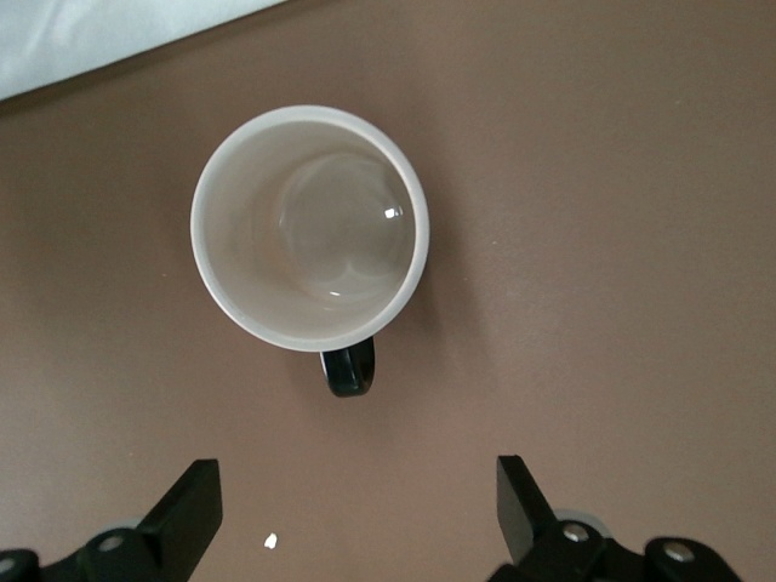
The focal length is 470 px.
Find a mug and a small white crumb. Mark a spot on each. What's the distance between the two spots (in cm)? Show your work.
Mug: pixel (309, 229), depth ≈ 27.0 cm
Small white crumb: pixel (273, 541), depth ≈ 29.9 cm
Difference across the image ≈ 19.8 cm
Depth difference = 29.9 - 27.0 = 2.9 cm
Distance = √(difference across the image² + depth difference²) = √(19.8² + 2.9²) = 20.0 cm
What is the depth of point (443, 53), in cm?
25.0
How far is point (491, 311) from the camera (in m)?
0.267
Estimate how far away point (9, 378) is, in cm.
29.9
